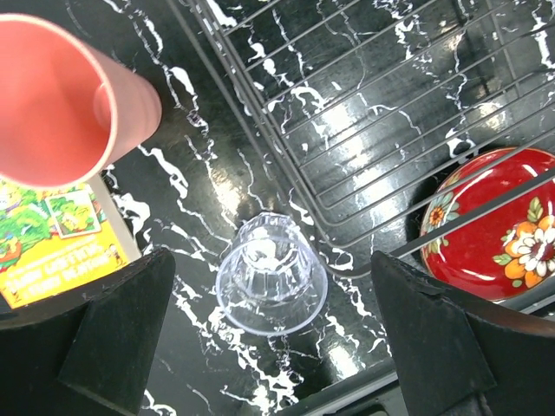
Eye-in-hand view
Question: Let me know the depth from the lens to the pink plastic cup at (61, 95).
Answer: Around 0.251m.

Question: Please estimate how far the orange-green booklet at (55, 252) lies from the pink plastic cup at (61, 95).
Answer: Around 0.143m.

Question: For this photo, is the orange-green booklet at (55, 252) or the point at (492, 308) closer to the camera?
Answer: The point at (492, 308).

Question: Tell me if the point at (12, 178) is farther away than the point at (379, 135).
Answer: No.

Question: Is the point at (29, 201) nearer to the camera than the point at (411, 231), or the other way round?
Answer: The point at (29, 201).

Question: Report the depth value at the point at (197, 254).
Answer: Around 0.340m.

